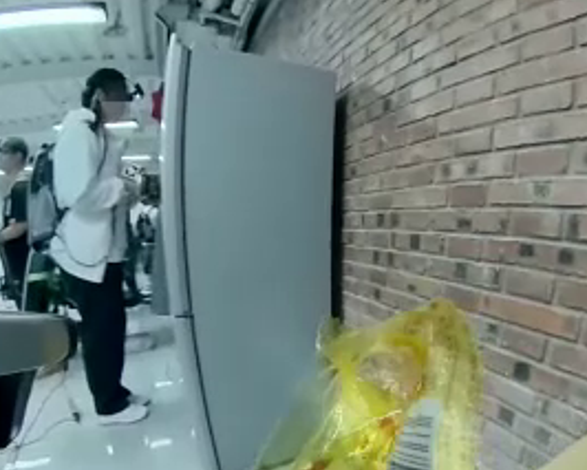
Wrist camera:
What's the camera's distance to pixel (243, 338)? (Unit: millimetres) about 1122 mm
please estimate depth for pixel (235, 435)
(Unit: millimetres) about 1111 mm
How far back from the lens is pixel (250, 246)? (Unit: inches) about 44.3 in
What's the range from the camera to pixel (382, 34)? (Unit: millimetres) about 1037 mm
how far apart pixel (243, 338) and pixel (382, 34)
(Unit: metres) about 1.099 m
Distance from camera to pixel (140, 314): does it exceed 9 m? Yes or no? no
